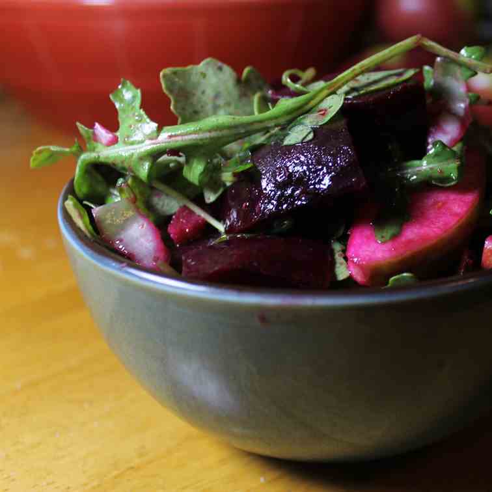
The actual distance between the apple slice with skin at pixel <420, 232> and the roasted beet chunk at pixel <260, 261> is close to 4.1 cm.
The camera is separated from the green leaf with jagged edge at pixel <211, 90> by 28.9 cm.
The roasted beet chunk at pixel <260, 261> appears at a camera distance of 23.9 cm.
A straight line from the green leaf with jagged edge at pixel <211, 90> to the leaf stem at pixel <189, 204> would be 3.9 cm long.
Looking through the camera, the apple slice with skin at pixel <420, 232> is about 25.1 cm away.
The distance between the camera and the leaf stem at pixel <189, 204> comes out to 26.7 cm.
